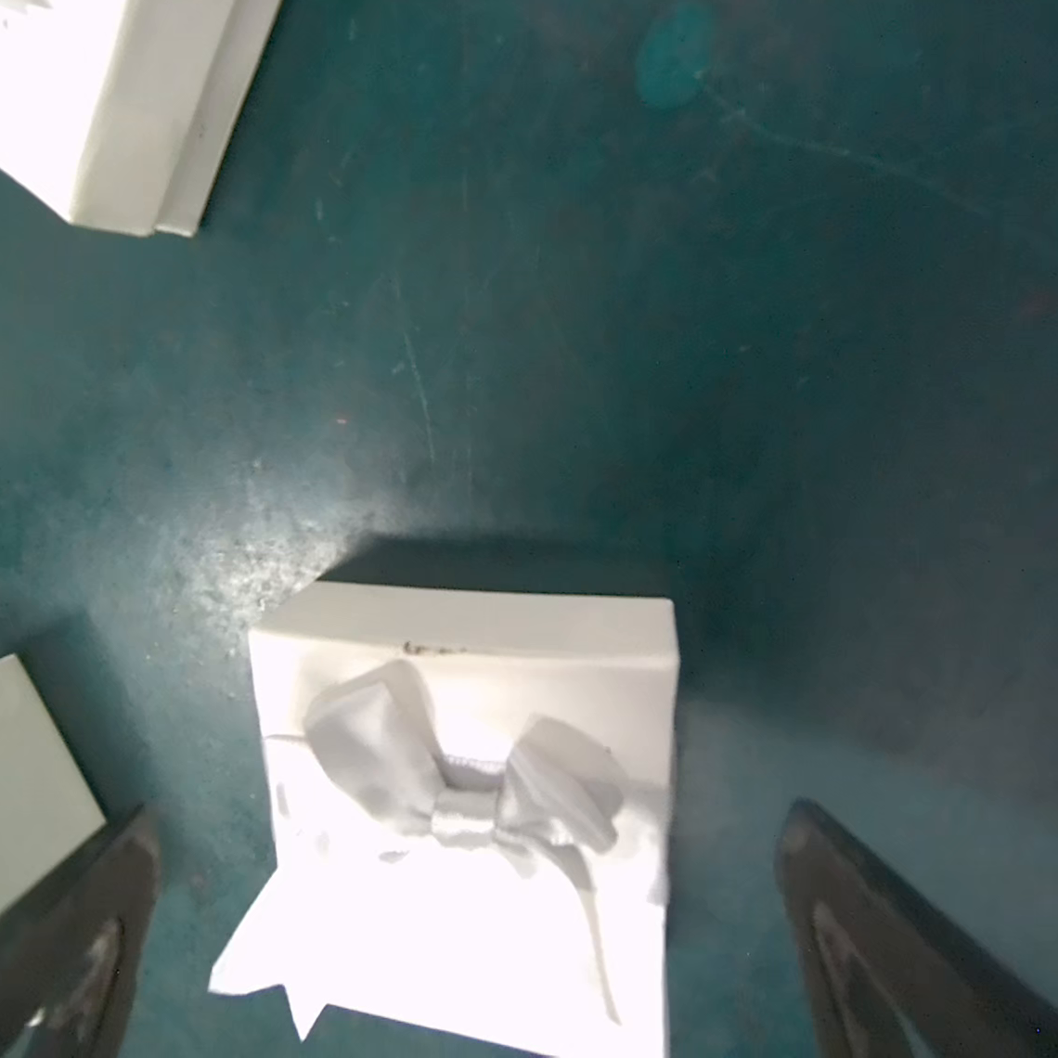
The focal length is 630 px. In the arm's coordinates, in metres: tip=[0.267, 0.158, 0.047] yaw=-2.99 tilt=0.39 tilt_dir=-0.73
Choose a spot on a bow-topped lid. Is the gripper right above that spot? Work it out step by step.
Bow-topped lid: pixel (513, 928)
Spot straight below the gripper: (476, 799)
Offset right in the image: about 0.007 m
Offset up in the image: about -0.023 m
Image right, in the arm's axes = (cos(yaw), sin(yaw)) = (cos(-2.99), sin(-2.99)) = (-0.989, -0.151)
Image up, in the arm's axes = (-sin(yaw), cos(yaw)) = (0.151, -0.989)
Move = offset right * image right + offset up * image up = 0.007 * (-0.989, -0.151) + (-0.023) * (0.151, -0.989) = (-0.010, 0.022) m
Target = tip + move = (0.267, 0.158) + (-0.010, 0.022) = (0.257, 0.180) m
Length of the move = sqrt((-0.010)^2 + 0.022^2) = 0.024 m
Lined up (within 0.02 m)? 0.024 >= 0.02, so no
